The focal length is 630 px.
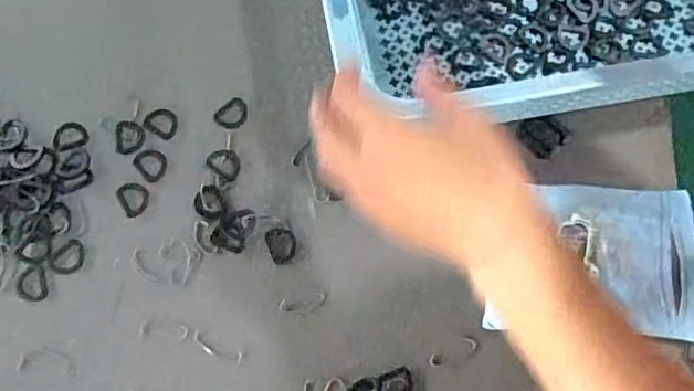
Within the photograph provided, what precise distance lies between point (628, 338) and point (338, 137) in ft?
0.55

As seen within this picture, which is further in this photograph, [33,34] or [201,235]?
[33,34]

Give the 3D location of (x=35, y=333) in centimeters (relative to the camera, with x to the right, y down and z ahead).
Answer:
(-24.3, 10.7, 49.2)

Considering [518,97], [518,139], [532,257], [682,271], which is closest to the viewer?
[532,257]

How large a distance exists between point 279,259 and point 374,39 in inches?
8.58

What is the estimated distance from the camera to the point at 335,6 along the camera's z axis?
0.44 meters

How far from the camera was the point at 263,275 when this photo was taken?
0.50m

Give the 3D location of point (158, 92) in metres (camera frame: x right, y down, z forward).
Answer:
(-0.166, -0.091, 0.554)

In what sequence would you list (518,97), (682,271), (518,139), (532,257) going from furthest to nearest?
(518,139) → (682,271) → (518,97) → (532,257)

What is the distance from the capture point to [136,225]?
513 mm

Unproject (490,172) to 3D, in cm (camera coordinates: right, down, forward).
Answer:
(6.7, -1.1, 29.4)

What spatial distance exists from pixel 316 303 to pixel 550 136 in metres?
0.24

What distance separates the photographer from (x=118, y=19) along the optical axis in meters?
0.58

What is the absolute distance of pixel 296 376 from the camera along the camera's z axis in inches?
18.72

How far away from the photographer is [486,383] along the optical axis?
18.71 inches

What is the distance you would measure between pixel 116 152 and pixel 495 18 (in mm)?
356

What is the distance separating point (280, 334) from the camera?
1.588 ft

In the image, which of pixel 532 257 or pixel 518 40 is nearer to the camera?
pixel 532 257

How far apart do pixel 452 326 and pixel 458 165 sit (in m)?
0.23

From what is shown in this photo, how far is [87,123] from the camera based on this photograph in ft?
1.78

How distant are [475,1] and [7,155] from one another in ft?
1.42

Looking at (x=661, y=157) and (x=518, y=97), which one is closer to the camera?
(x=518, y=97)

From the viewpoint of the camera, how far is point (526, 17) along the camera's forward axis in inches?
22.53
